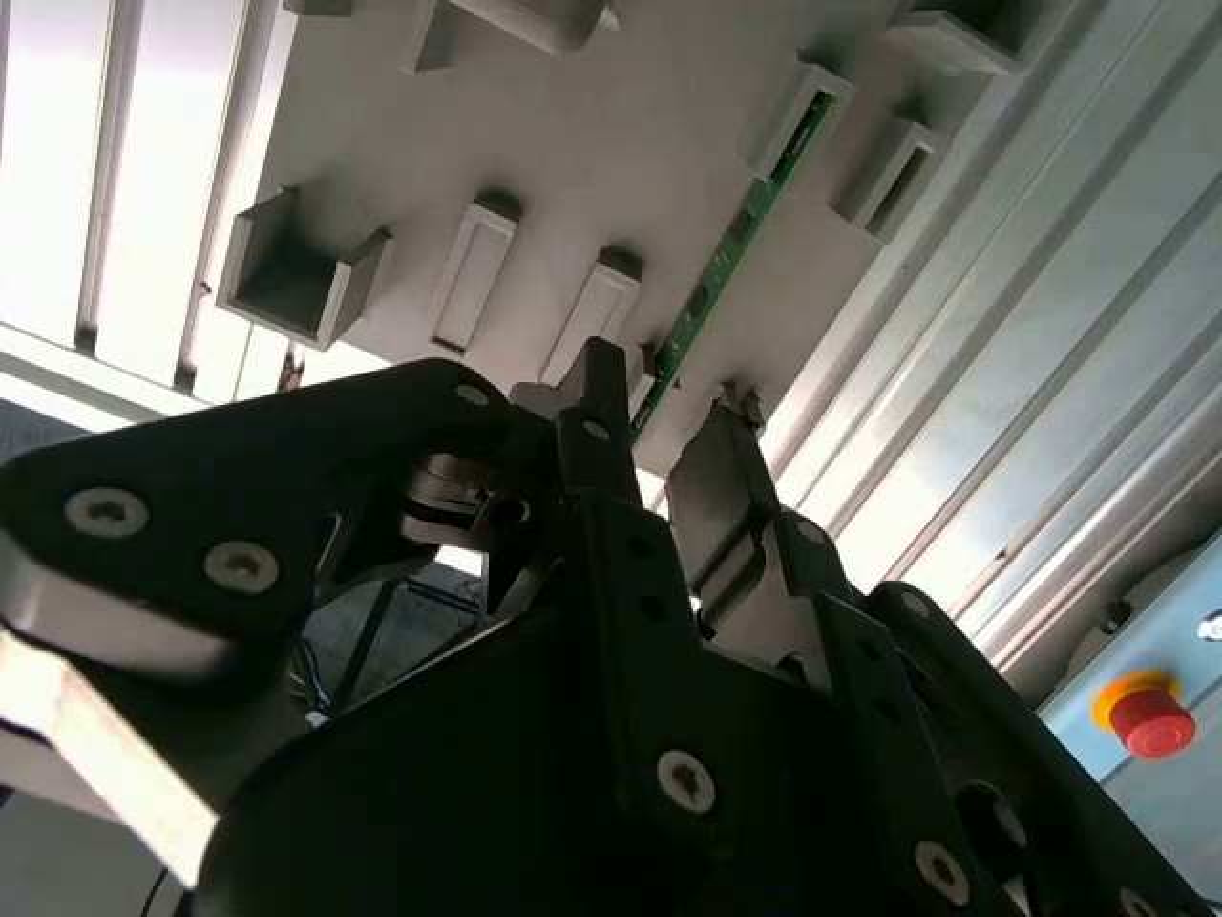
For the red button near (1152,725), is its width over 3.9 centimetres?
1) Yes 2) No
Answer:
2)
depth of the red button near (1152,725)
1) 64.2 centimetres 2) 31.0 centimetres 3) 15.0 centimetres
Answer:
2)
